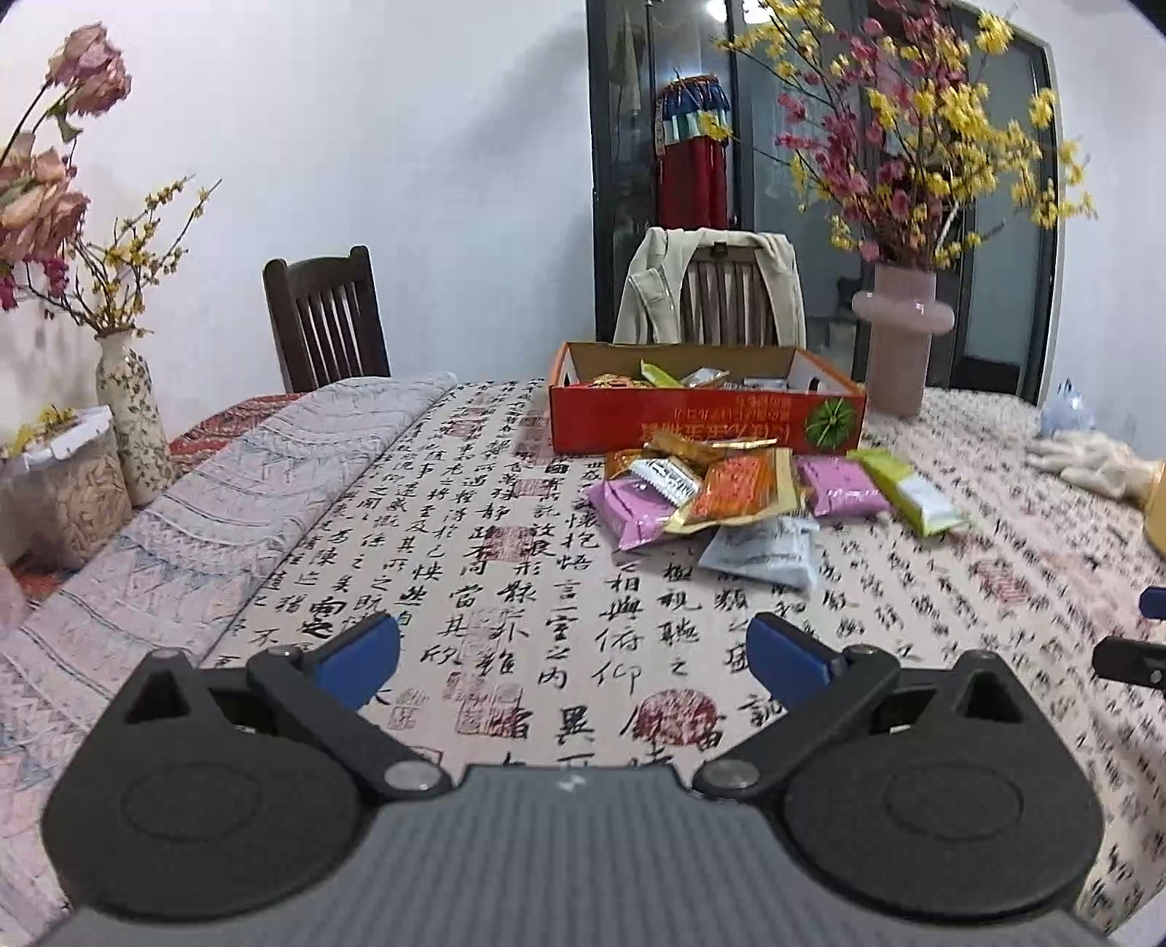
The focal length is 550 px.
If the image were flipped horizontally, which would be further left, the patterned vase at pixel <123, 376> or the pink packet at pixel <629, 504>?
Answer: the pink packet
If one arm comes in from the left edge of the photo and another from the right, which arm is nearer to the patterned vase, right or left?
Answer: left
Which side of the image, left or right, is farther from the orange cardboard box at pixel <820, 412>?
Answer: left
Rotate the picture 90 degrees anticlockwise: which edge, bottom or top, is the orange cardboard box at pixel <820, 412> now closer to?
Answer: top
